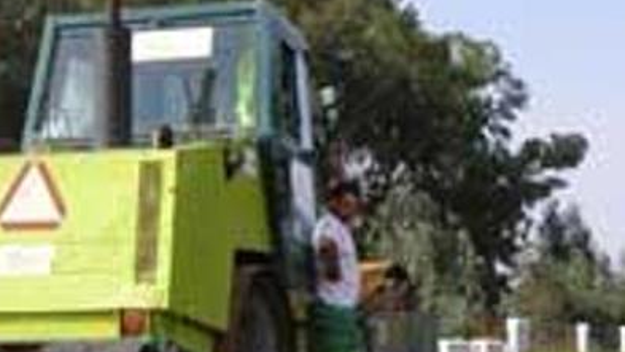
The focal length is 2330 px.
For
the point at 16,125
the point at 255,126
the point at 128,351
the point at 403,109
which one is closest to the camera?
the point at 128,351

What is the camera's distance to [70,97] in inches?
672

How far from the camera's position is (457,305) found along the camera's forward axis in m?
54.2

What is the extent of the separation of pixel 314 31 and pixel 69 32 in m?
38.7

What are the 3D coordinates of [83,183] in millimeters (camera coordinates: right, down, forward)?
(-1382, 50, 14204)

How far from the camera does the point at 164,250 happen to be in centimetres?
1409

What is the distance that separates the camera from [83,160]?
1423cm

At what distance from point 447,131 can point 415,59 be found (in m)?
2.95

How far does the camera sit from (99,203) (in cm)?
1417

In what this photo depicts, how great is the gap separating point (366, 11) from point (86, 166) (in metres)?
42.7

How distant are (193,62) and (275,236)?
150 centimetres

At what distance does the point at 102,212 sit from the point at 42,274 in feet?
1.79

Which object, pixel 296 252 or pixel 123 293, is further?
pixel 296 252

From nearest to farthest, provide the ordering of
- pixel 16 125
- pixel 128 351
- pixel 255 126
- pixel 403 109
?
pixel 128 351
pixel 255 126
pixel 16 125
pixel 403 109

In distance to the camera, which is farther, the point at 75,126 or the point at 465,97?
the point at 465,97

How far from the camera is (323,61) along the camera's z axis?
55771 mm

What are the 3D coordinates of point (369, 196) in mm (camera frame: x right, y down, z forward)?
(1430, 516, 58287)

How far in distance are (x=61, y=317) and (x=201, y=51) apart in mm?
3134

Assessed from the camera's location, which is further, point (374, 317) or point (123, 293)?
point (374, 317)

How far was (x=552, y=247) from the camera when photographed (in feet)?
257

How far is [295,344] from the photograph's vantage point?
1642 centimetres

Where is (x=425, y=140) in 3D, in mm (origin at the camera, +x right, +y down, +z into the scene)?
(2915, -906, 60215)

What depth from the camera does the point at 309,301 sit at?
16.8 metres
